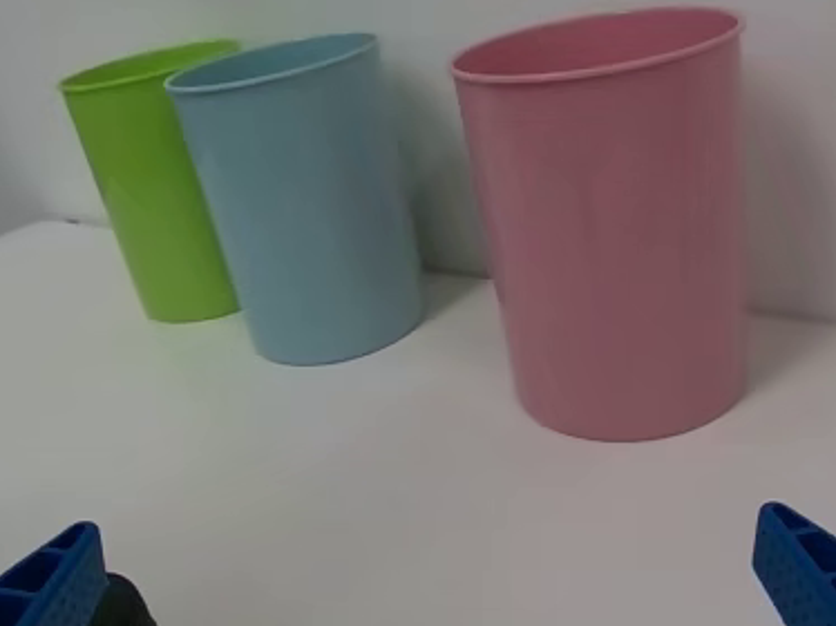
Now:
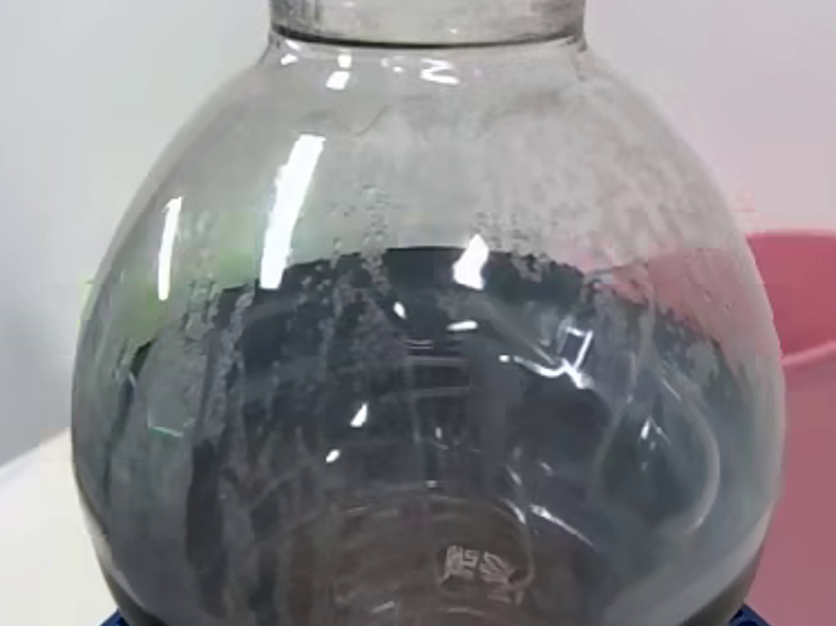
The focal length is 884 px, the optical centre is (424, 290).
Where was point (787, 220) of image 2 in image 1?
out of view
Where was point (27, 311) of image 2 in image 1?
out of view
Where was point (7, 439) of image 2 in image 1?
out of view
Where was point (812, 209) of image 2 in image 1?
out of view
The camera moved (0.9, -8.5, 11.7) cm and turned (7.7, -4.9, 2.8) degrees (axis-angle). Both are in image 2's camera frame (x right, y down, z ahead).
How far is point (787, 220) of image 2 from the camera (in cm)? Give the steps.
Same point in image 1: out of view, so can't triangulate
Estimated depth ≈ 44.8 cm
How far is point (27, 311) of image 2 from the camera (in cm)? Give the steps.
Same point in image 1: out of view, so can't triangulate
Estimated depth ≈ 109.0 cm
